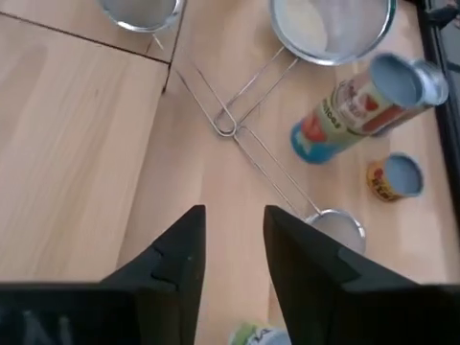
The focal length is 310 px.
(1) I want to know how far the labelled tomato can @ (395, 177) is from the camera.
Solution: ~42 centimetres
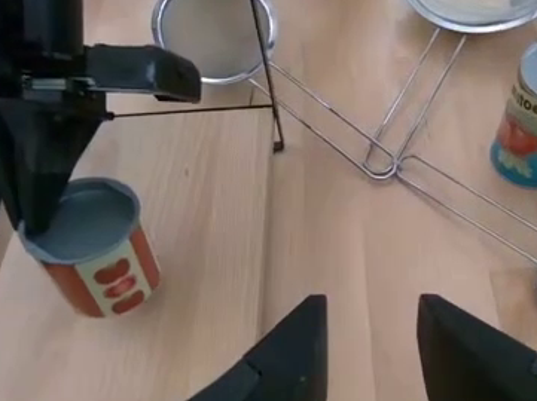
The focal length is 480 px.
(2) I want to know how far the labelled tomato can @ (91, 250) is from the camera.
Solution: ~27 centimetres
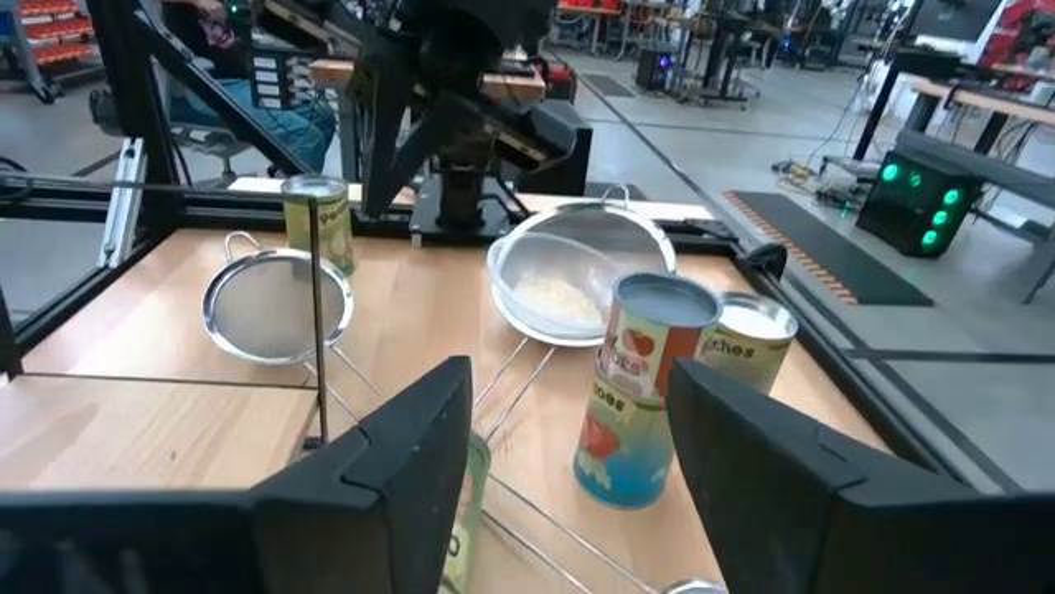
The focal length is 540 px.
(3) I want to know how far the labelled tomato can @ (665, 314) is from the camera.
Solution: ~31 centimetres
